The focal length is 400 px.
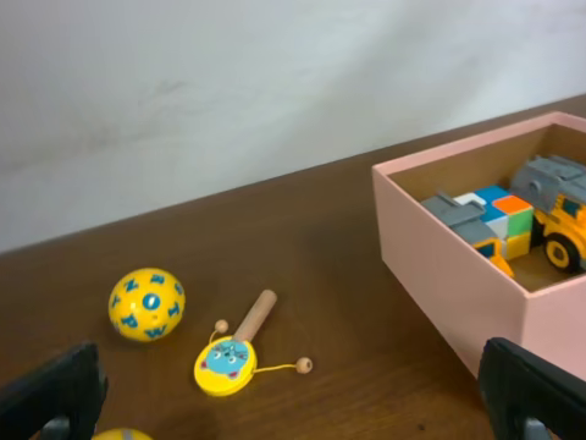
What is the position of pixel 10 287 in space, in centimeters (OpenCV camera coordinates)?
(-36.3, 8.7, 50.6)

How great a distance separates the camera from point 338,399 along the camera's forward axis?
27.7cm

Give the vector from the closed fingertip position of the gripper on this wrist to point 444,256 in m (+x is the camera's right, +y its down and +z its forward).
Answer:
(0.103, -0.010, 0.170)

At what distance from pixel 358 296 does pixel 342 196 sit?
196 millimetres

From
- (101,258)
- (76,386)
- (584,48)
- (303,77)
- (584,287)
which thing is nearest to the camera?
(76,386)

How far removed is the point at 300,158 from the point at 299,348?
1.199ft

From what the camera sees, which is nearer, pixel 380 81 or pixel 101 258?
pixel 101 258

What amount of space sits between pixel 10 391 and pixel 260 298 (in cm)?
29.6

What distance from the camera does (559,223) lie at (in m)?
0.321

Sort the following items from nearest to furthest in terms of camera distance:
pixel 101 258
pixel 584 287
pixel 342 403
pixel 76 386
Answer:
pixel 76 386 → pixel 584 287 → pixel 342 403 → pixel 101 258

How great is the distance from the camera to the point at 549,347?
211mm

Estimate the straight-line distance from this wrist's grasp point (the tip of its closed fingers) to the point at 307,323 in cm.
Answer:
25.7

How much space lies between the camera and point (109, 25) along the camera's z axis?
0.502 metres

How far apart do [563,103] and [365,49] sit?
35.7cm

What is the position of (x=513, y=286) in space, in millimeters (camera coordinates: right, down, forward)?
(112, 34, 200)

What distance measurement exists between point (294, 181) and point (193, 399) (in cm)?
36.5

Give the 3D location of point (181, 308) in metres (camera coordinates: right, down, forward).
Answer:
(-0.100, 0.080, 0.356)

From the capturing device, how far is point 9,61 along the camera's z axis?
50.0 centimetres

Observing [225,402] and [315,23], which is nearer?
[225,402]

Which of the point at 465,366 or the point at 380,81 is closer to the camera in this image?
the point at 465,366

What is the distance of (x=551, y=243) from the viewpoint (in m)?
0.332

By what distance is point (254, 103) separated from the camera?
1.892 feet

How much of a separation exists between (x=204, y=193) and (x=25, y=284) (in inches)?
10.51

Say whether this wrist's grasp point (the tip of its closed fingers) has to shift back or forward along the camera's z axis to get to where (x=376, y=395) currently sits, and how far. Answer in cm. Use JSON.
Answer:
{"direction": "forward", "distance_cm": 17.8}

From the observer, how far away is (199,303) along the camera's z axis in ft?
1.307

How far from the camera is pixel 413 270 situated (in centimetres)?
32.6

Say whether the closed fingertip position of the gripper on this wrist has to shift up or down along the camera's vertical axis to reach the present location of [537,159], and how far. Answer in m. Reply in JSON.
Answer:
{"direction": "up", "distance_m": 0.089}
